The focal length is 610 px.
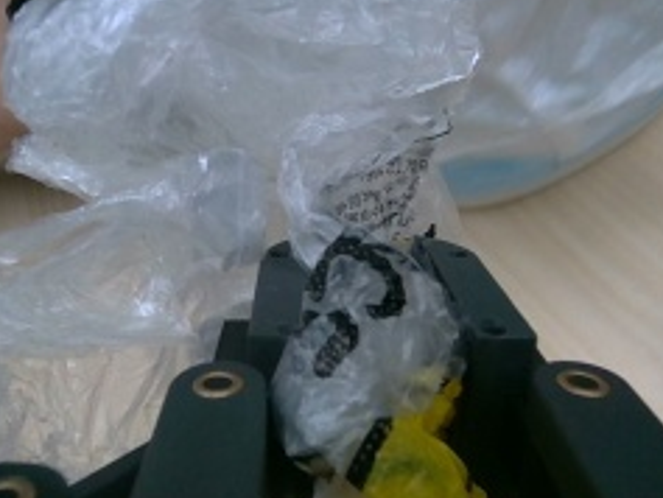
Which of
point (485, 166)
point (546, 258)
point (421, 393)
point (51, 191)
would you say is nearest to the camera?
point (421, 393)

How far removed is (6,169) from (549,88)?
285 millimetres

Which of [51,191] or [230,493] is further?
[51,191]

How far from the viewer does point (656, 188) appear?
0.941 ft

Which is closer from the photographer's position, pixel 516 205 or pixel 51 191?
pixel 516 205

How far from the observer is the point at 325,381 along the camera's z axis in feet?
0.249

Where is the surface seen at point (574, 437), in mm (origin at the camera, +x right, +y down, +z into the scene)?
(25, 19, 63)

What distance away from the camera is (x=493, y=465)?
0.082 m

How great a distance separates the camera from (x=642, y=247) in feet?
0.887

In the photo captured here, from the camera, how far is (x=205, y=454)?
0.060 metres

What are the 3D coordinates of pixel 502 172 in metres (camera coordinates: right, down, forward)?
(0.065, -0.030, 0.235)

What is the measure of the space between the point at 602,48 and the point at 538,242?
0.101 metres

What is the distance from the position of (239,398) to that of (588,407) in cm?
3.9

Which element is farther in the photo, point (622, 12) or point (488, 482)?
point (622, 12)

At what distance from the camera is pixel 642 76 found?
0.202 metres

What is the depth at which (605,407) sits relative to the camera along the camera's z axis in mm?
68

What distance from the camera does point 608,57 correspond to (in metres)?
0.197

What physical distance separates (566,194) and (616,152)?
0.038 metres

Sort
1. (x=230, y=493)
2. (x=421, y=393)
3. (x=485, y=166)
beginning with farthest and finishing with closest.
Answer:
(x=485, y=166), (x=421, y=393), (x=230, y=493)

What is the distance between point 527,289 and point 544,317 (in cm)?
1.4

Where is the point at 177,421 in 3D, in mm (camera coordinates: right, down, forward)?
(-16, 18, 65)

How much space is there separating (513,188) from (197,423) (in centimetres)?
21.6

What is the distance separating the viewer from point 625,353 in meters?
0.243
